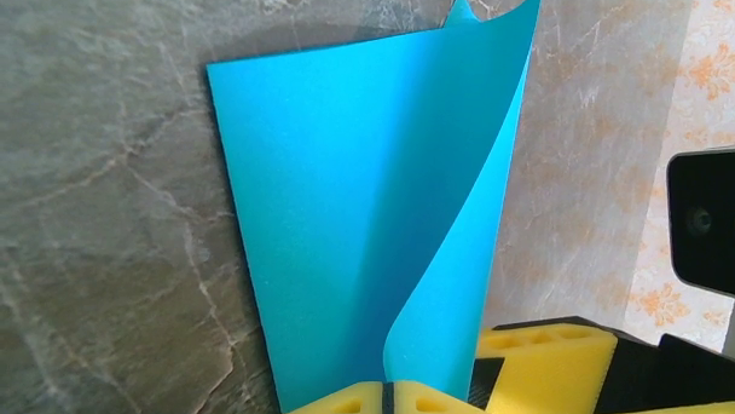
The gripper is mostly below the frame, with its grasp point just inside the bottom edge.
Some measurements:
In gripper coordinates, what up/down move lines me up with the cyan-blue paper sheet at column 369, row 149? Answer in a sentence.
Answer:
Move the gripper 5 centimeters up.
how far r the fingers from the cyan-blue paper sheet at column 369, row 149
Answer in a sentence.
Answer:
That's about 5 centimeters.
